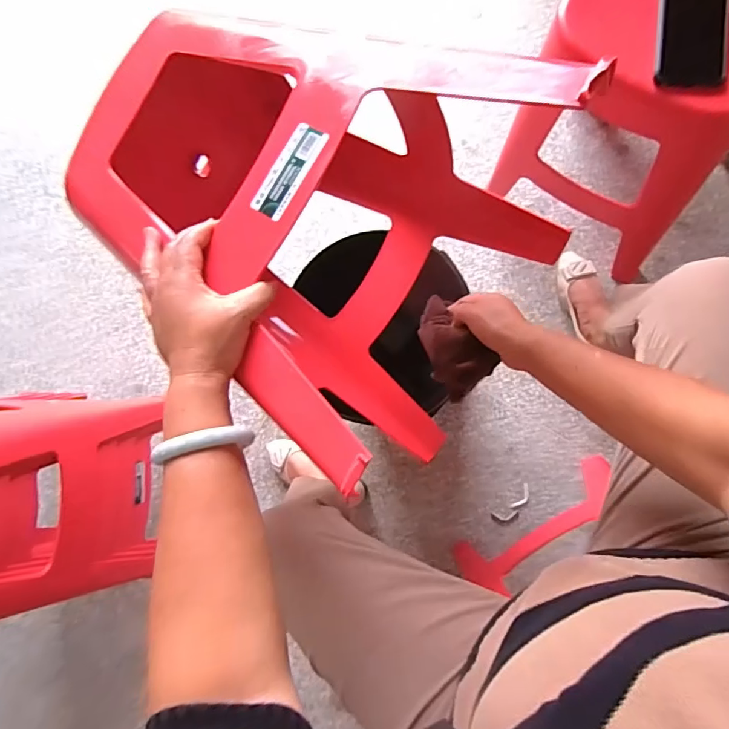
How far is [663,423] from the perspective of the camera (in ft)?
1.18

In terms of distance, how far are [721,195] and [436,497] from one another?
2.876 ft

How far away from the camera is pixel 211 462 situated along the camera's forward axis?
1.167ft

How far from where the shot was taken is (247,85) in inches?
25.83

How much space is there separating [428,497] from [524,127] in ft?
2.43

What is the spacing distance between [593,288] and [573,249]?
0.420 feet

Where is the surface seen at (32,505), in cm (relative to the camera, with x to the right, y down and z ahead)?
(-50.5, 21.5, 76.2)

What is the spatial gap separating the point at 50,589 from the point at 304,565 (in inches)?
19.60

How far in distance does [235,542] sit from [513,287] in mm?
860

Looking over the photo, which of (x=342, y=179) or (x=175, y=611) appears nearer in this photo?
(x=175, y=611)

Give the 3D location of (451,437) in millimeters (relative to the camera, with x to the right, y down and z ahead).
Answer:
(190, 158, 1018)

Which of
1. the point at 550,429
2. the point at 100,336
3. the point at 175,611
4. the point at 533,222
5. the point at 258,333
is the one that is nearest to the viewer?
the point at 175,611

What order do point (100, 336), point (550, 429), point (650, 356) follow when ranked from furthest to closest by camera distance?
point (100, 336)
point (550, 429)
point (650, 356)

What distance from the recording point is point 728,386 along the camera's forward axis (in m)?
0.52

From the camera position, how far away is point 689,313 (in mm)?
558

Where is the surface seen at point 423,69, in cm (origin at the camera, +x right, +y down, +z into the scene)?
(4.8, -23.6, 37.3)

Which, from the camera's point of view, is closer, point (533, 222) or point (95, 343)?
point (533, 222)

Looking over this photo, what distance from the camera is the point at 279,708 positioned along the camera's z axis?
0.927ft

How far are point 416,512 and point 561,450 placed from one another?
1.108 ft

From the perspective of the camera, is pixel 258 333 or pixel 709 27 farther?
pixel 709 27

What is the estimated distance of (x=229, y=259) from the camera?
418 millimetres

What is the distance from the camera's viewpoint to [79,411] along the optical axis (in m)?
0.90

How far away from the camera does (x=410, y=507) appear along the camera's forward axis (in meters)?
1.03
